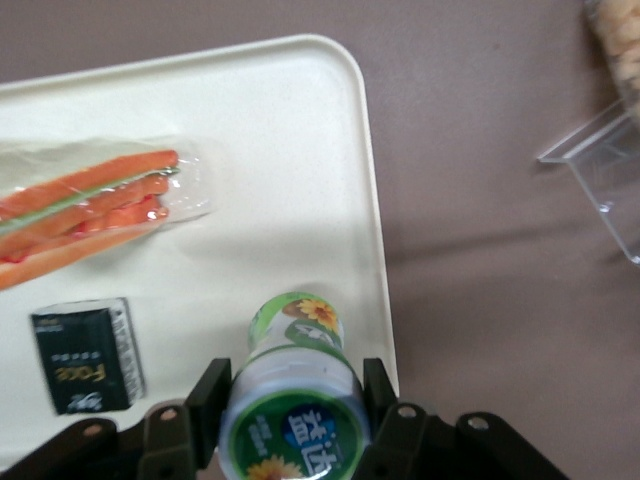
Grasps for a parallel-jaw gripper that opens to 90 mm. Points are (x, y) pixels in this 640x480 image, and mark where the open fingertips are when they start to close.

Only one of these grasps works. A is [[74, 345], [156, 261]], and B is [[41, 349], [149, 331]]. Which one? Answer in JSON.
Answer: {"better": "B", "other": "finger_hits_object"}

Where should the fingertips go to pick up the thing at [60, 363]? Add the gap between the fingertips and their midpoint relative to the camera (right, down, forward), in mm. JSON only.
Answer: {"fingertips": [[118, 289], [141, 404]], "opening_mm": 88, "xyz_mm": [-137, 76, 271]}

